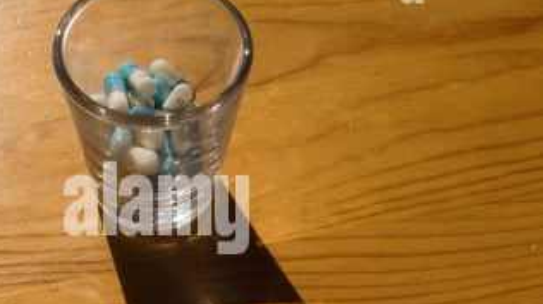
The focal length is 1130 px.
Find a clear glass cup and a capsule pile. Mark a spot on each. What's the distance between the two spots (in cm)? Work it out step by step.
Clear glass cup: at (145, 40), depth ≈ 45.7 cm
Capsule pile: at (148, 103), depth ≈ 43.6 cm
Difference in the image plane ≈ 2.8 cm
Depth difference = 45.7 - 43.6 = 2.1 cm
Distance = √(difference in the image plane² + depth difference²) = √(2.8² + 2.1²) = 3.5 cm
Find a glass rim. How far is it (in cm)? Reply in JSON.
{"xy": [157, 117], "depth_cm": 38.8}
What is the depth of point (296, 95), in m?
0.483
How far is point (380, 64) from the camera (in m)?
0.491
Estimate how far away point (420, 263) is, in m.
0.448
